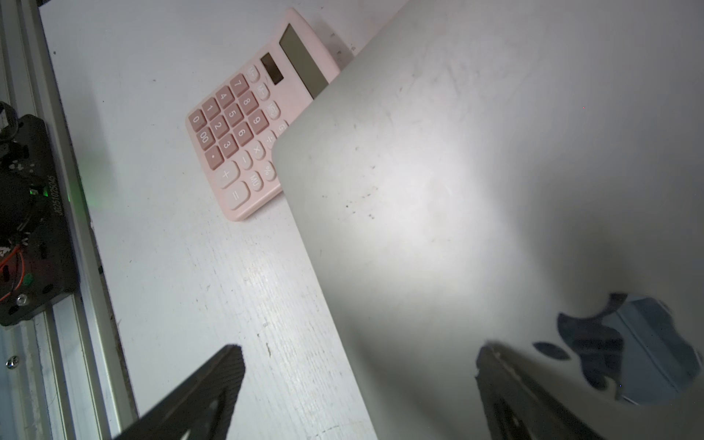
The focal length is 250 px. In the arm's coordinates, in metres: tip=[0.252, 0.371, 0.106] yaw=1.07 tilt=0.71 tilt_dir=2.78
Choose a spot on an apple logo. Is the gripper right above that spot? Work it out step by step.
Apple logo: at (629, 342)
Where the gripper would land: (361, 344)
Gap right in the image ≈ 0.087 m
Gap up in the image ≈ 0.010 m
Image right, in the arm's axes = (cos(yaw), sin(yaw)) = (cos(1.07), sin(1.07)) = (0.480, 0.877)
Image up, in the arm's axes = (-sin(yaw), cos(yaw)) = (-0.877, 0.480)
Move = gap right × image right + gap up × image up = 0.087 × (0.480, 0.877) + 0.010 × (-0.877, 0.480) = (0.033, 0.081) m
Goal = tip + move = (0.252, 0.371) + (0.033, 0.081) = (0.285, 0.452) m
Length of the move = √(0.033² + 0.081²) = 0.087 m
Lined up (within 0.02 m)? 0.087 ≥ 0.02, so no
